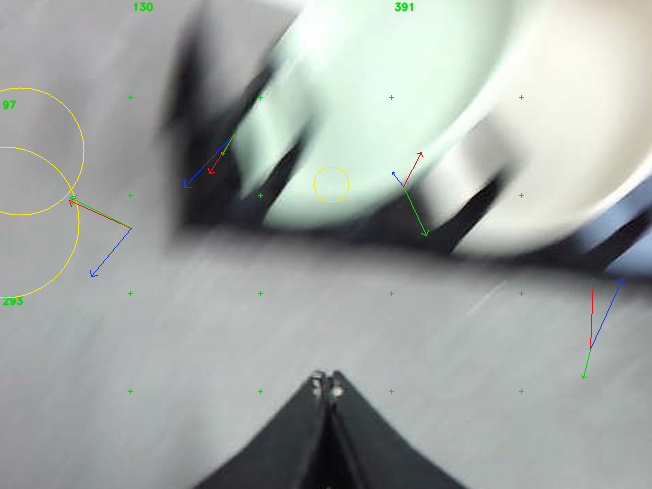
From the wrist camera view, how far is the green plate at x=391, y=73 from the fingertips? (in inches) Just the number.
11.2

